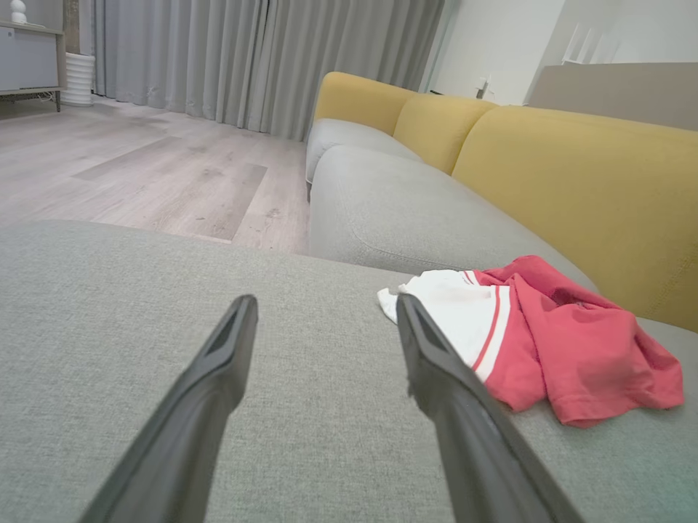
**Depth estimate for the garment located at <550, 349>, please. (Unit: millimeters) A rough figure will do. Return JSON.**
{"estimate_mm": 289}

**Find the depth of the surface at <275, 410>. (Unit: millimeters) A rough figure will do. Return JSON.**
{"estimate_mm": 212}

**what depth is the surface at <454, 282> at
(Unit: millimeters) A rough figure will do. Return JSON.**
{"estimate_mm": 404}

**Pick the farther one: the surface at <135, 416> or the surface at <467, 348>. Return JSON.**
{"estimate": "surface at <467, 348>"}

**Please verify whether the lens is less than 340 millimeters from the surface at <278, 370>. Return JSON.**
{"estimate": true}

